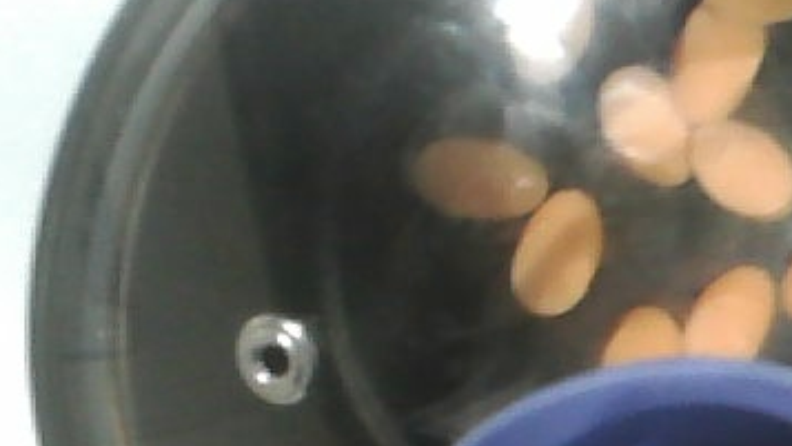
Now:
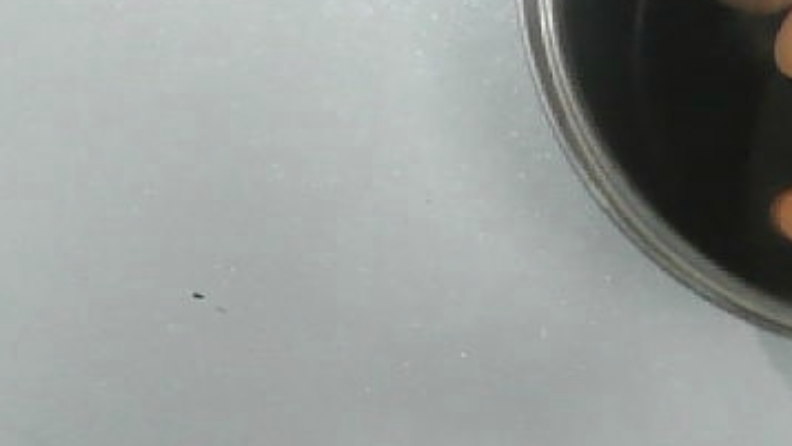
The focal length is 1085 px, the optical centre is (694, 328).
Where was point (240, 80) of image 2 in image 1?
out of view
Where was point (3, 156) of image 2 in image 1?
out of view
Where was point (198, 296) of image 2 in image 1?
out of view
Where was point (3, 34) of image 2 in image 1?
out of view
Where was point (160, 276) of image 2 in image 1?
out of view
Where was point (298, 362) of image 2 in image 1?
out of view
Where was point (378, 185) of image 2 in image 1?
out of view
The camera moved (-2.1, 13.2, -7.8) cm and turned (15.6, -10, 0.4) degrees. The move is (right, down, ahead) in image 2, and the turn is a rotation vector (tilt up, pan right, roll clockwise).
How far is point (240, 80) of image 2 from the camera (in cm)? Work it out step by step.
In image 1: out of view, so can't triangulate
Depth ≈ 33.7 cm
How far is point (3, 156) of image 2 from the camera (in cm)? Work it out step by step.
In image 1: out of view, so can't triangulate
Depth ≈ 34.7 cm
